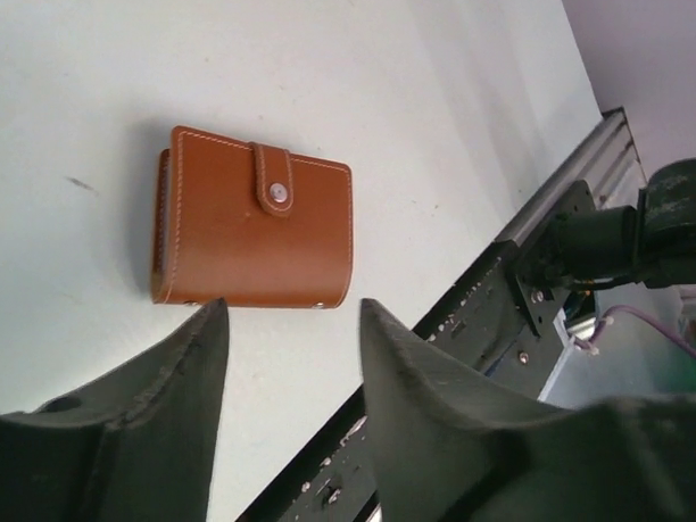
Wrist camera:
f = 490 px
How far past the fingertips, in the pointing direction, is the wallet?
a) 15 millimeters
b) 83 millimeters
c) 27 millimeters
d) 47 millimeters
b
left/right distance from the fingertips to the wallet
19 millimeters to the left
